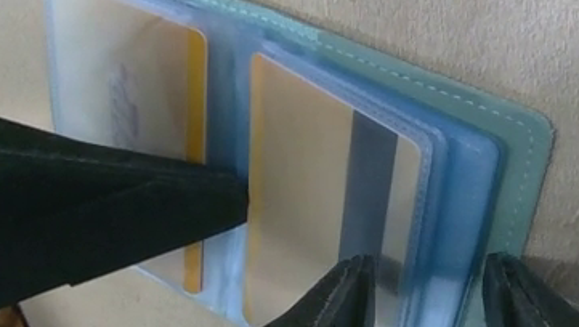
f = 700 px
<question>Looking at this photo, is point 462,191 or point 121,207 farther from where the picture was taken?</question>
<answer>point 121,207</answer>
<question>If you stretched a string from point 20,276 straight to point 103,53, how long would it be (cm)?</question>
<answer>6.3cm</answer>
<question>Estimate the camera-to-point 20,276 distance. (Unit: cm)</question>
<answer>19.7cm</answer>
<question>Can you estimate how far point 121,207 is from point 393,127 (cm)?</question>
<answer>7.4cm</answer>
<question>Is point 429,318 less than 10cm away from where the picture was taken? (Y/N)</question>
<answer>N</answer>
